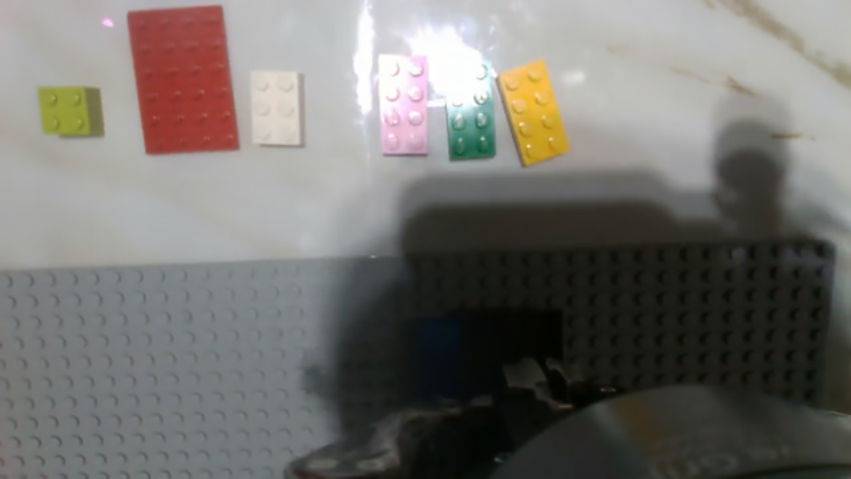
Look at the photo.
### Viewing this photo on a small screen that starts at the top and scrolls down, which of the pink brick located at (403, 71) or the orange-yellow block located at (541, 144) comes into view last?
The orange-yellow block

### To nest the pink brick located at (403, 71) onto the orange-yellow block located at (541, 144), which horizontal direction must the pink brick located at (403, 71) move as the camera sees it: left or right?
Right

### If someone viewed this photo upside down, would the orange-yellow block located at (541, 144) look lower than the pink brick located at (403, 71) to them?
No

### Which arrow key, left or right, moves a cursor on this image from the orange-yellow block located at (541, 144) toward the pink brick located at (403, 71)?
Left

